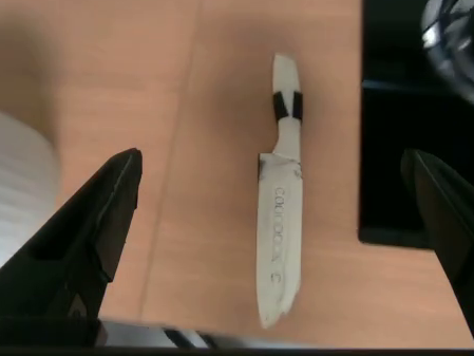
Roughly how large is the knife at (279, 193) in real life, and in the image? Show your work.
True span: about 27.9 cm
Edge pixels: (276, 320), (283, 56)
Span in pixels = sqrt((283 - 276)^2 + (320 - 56)^2) = 264 px
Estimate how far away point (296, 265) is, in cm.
32.0
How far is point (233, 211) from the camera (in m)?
0.35
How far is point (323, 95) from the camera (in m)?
0.39
